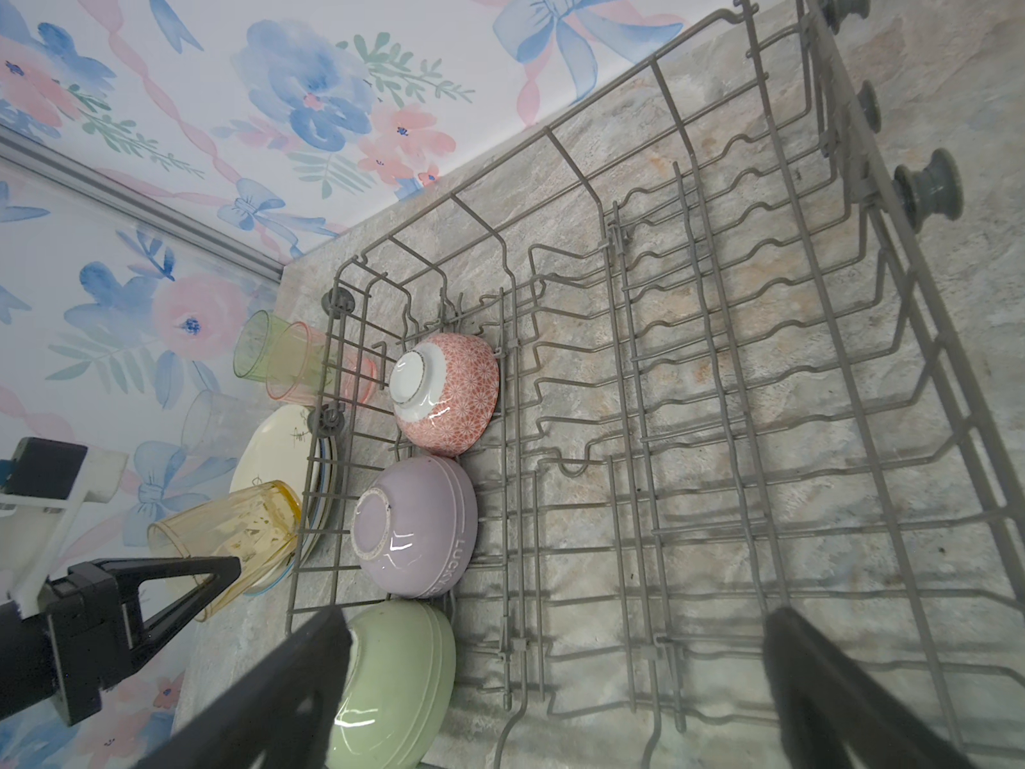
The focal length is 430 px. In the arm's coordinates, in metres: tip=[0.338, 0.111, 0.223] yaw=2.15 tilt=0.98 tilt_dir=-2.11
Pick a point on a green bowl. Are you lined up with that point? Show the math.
Green bowl: pixel (403, 658)
Spot straight below the gripper: (739, 588)
Offset right in the image ≈ -0.219 m
Offset up in the image ≈ -0.043 m
Image right, in the arm's axes = (cos(yaw), sin(yaw)) = (cos(2.15), sin(2.15)) = (-0.547, 0.837)
Image up, in the arm's axes = (-sin(yaw), cos(yaw)) = (-0.837, -0.547)
Move = offset right × image right + offset up × image up = -0.219 × (-0.547, 0.837) + (-0.043) × (-0.837, -0.547) = (0.156, -0.160) m
Goal = tip + move = (0.338, 0.111) + (0.156, -0.160) = (0.494, -0.049) m
Length of the move = √(0.156² + (-0.160)²) = 0.223 m
Lined up (within 0.02 m)? 0.223 ≥ 0.02, so no
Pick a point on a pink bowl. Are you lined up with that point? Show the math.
Pink bowl: pixel (446, 377)
Spot straight below the gripper: (739, 588)
Offset right in the image ≈ -0.206 m
Offset up in the image ≈ 0.155 m
Image right, in the arm's axes = (cos(yaw), sin(yaw)) = (cos(2.15), sin(2.15)) = (-0.547, 0.837)
Image up, in the arm's axes = (-sin(yaw), cos(yaw)) = (-0.837, -0.547)
Move = offset right × image right + offset up × image up = -0.206 × (-0.547, 0.837) + 0.155 × (-0.837, -0.547) = (-0.017, -0.257) m
Goal = tip + move = (0.338, 0.111) + (-0.017, -0.257) = (0.321, -0.146) m
Length of the move = √((-0.017)² + (-0.257)²) = 0.258 m
Lined up (within 0.02 m)? 0.258 ≥ 0.02, so no
